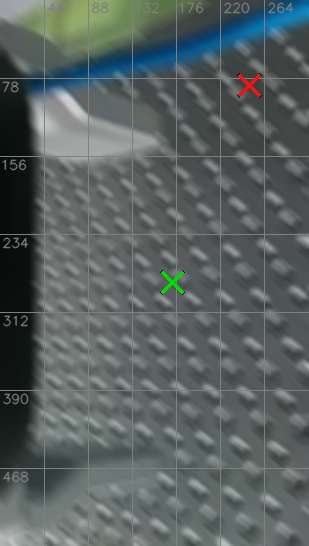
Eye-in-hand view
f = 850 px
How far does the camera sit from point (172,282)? ~0.388 m
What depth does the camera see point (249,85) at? ~0.380 m
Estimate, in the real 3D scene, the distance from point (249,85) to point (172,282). ~0.090 m
